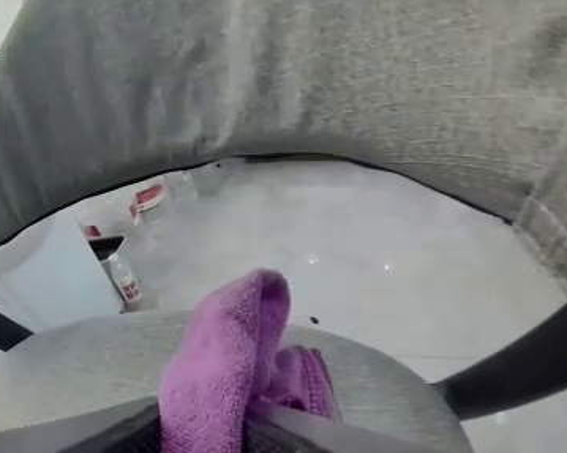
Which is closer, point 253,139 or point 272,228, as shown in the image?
point 253,139

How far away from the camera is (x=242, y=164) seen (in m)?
2.02

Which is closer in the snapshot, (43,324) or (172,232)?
(43,324)

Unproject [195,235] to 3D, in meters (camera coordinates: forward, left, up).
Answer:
(1.114, 0.423, -0.037)

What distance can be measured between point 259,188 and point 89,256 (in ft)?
3.88

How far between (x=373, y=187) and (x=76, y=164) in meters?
1.66

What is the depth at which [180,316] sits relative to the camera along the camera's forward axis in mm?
179

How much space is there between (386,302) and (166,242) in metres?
0.97

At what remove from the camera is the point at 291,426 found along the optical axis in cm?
6.7

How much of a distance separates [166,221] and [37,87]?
3.600 ft

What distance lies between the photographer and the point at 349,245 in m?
1.08

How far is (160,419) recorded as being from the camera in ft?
0.21

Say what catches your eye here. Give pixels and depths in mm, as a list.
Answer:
- cloth [231,332]: 89 mm
- seat [67,362]: 117 mm

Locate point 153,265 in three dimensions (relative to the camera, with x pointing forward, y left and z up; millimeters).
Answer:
(908, 545, -156)

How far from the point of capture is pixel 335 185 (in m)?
1.63

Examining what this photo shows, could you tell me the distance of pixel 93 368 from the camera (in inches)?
4.63

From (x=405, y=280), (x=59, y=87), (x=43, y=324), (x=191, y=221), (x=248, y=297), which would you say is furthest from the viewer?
(x=191, y=221)

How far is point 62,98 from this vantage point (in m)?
0.15
